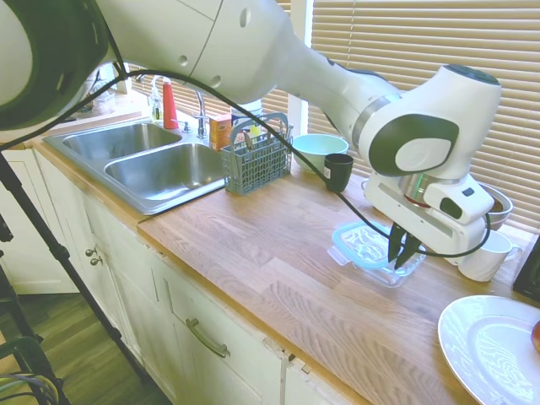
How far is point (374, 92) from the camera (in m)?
0.411
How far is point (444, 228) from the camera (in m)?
0.474
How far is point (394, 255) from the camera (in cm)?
58.5
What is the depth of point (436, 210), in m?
0.460
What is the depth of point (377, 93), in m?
0.407
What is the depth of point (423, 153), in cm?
37.8
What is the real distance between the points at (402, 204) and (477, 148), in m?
0.142
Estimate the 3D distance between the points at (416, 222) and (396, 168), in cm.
16.5
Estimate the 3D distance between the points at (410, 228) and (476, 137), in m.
0.176
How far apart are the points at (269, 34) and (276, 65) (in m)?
0.028
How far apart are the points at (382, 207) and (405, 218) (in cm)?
4.7
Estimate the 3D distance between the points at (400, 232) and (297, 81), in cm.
31.0
